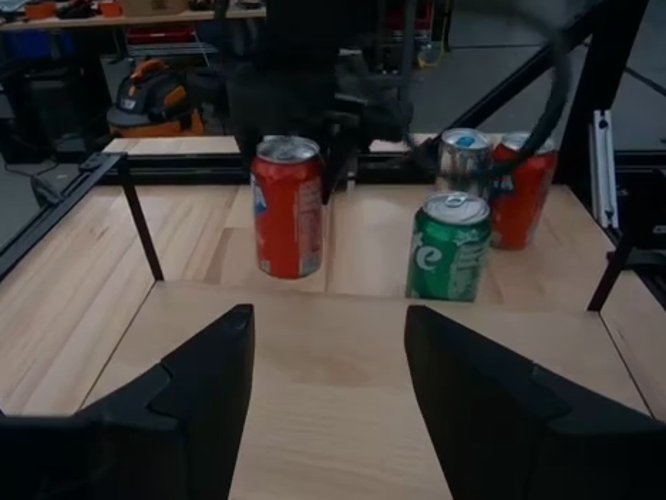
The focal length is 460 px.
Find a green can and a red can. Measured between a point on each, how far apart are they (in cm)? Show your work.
Green can: pixel (451, 228), depth: about 37.4 cm
Red can: pixel (286, 164), depth: about 34.4 cm
Difference across the image: about 14.2 cm
Depth difference = 37.4 - 34.4 = 3.0 cm
Total distance = sqrt(difference across the image^2 + depth difference^2) = sqrt(14.2^2 + 3.0^2) = 14.5 cm
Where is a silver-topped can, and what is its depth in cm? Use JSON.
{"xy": [464, 153], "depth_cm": 47.5}
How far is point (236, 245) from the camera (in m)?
0.569
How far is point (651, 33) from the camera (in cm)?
419.8
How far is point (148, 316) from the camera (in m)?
0.412
